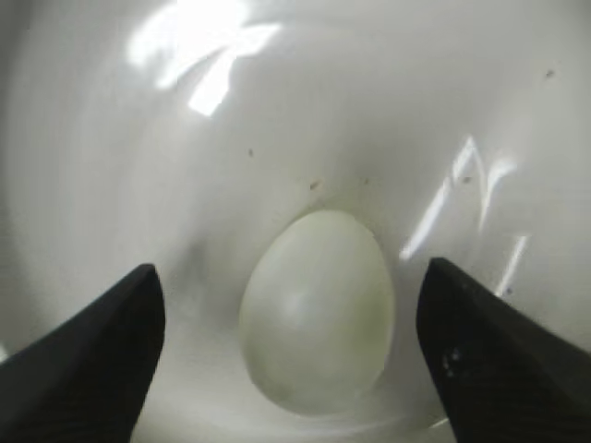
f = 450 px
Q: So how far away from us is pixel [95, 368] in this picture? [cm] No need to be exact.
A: around 8 centimeters
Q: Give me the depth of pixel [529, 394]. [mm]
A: around 73 millimeters
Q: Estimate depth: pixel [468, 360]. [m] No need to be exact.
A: around 0.09 meters
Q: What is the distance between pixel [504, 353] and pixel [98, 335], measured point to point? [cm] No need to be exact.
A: around 7 centimeters
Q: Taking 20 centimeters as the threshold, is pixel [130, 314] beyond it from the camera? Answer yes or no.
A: no
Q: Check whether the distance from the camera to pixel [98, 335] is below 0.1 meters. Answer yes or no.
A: yes
